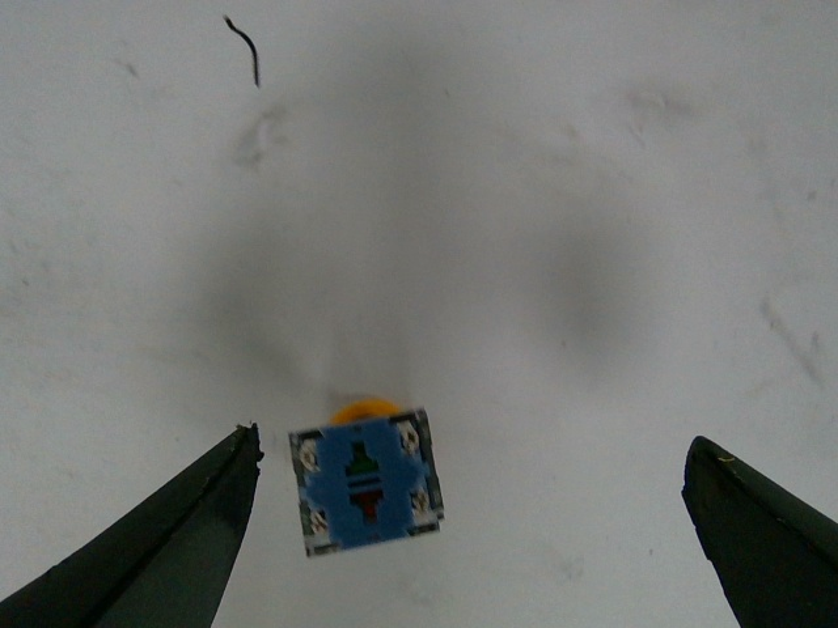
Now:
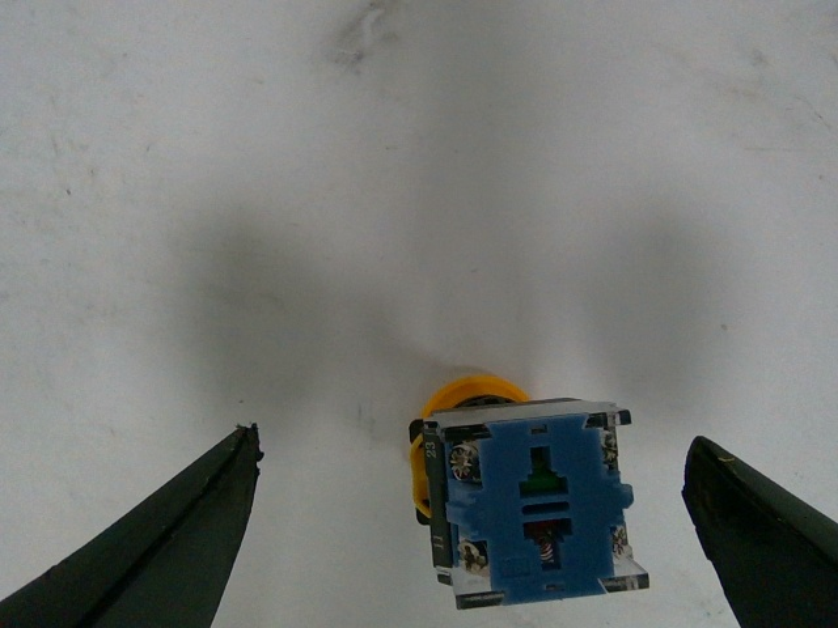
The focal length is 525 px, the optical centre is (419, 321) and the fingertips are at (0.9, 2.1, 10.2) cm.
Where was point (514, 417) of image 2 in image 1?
[344, 423]
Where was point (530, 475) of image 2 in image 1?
[352, 461]
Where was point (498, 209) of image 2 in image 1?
[375, 268]
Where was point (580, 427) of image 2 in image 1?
[385, 425]
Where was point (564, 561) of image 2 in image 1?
[379, 518]
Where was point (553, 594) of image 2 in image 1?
[372, 541]
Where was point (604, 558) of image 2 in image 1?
[406, 513]
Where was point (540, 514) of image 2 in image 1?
[361, 487]
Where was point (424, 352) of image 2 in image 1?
[324, 385]
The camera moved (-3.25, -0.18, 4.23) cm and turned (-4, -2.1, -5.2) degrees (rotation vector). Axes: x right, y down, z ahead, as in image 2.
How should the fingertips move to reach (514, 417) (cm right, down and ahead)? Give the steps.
Same point in image 1: (344, 423)
Lens distortion: small
With the camera's turn undone = (344, 423) rotated by (4, 2.1, 5.2) degrees = (357, 379)
Shift in x = 357 − 514 = -157 px
Pixels from centre = 357 − 419 = -62 px
Depth = (focal length × move right − pixels from centre × move ahead) / shift = (525 × (-3.25) − (-62) × 4.23) / (-157) = (-1706.25 − (-262.26)) / (-157) = -1443.99 / (-157) = 9.2 cm
Right of the camera = (x − centre x) × depth / focal length = (514 − 419) × 9.2 / 525 = 1.7 cm
Down from the camera = (y − centre y) × depth / focal length = (417 − 321) × 9.2 / 525 = 1.7 cm
Offset = (right, down, depth) − fingertips = (1.7, 1.7, 9.2) − (0.9, 2.1, 10.2) = (0.8, -0.4, -1.0) cm
Would closing now pinch that exact spot? yes
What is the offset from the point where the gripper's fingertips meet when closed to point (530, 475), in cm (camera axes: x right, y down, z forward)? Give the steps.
Same point in image 1: (352, 461)
Lens distortion: small
With the camera's turn undone = (352, 461) rotated by (4, 2.1, 5.2) degrees = (362, 416)
Shift in x = 362 − 530 = -168 px
Pixels from centre = 362 − 419 = -57 px
Depth = (focal length × move right − pixels from centre × move ahead) / shift = (525 × (-3.25) − (-57) × 4.23) / (-168) = (-1706.25 − (-241.11)) / (-168) = -1465.14 / (-168) = 8.7 cm
Right of the camera = (x − centre x) × depth / focal length = (530 − 419) × 8.7 / 525 = 1.8 cm
Down from the camera = (y − centre y) × depth / focal length = (475 − 321) × 8.7 / 525 = 2.6 cm
Offset = (right, down, depth) − fingertips = (1.8, 2.6, 8.7) − (0.9, 2.1, 10.2) = (0.9, 0.5, -1.5) cm
Would closing now pinch that exact spot? yes
